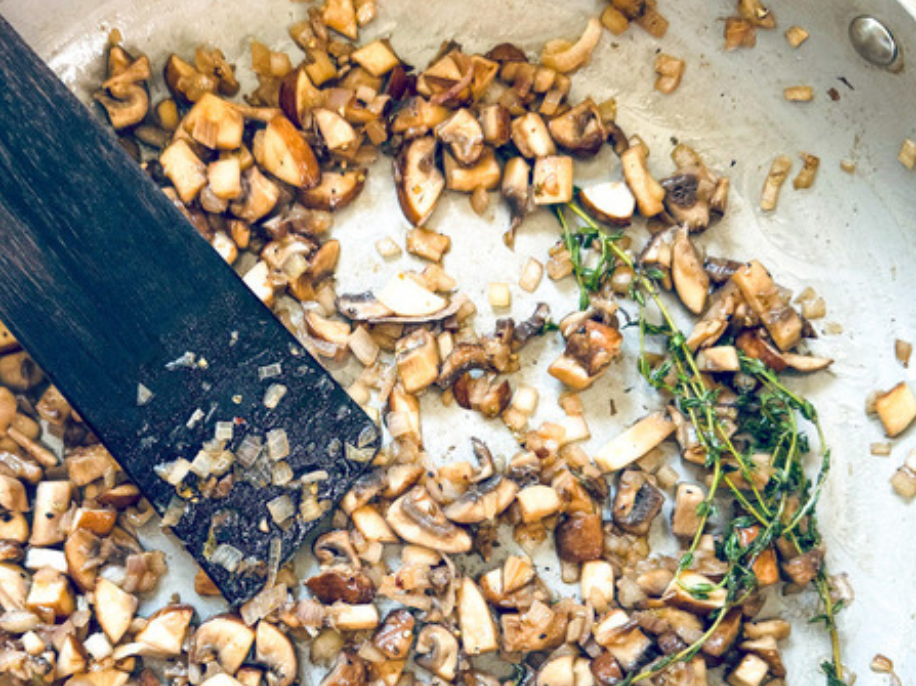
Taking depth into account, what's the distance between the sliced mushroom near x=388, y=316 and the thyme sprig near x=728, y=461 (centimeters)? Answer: 7.5 centimeters
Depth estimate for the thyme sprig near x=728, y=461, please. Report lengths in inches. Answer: 11.1 inches
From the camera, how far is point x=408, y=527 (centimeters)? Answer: 27.6 centimeters
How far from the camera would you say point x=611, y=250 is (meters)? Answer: 0.289 meters
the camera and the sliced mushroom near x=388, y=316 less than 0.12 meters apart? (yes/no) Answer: no
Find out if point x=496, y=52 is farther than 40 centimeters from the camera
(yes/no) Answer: no
